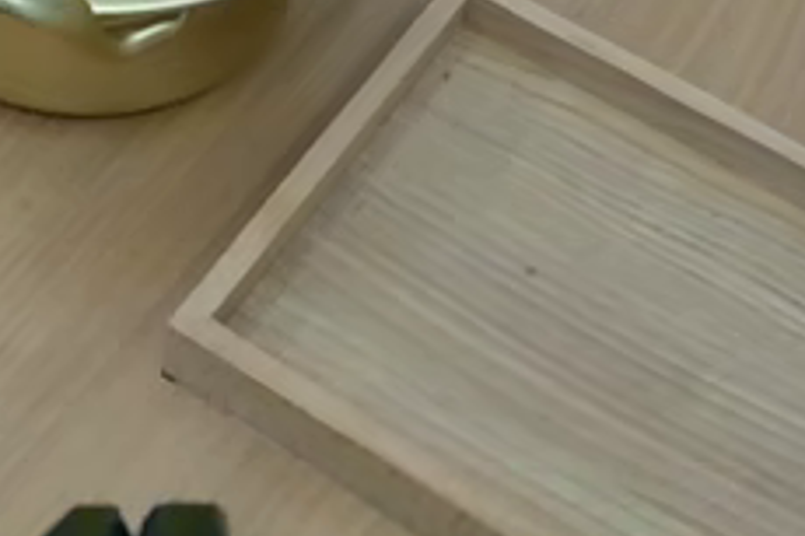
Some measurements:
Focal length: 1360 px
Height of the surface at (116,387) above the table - 0.0 centimetres.
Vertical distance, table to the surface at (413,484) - 2.0 centimetres.
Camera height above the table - 32.2 centimetres.
